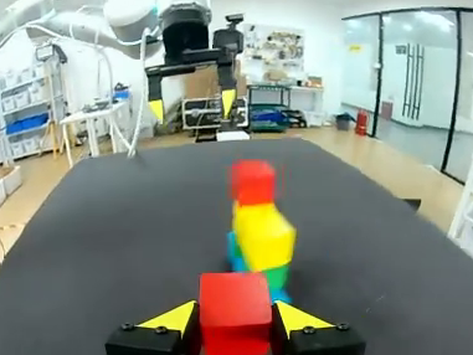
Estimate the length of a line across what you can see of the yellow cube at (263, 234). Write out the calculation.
True size ≈ 5.3 cm
Endpoints: (261, 205), (267, 268)
Size in pixels = √((267 − 261)² + (268 − 205)²) = 63 px
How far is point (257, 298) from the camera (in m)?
0.104
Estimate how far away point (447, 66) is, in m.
2.360
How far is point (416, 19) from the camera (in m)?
2.540
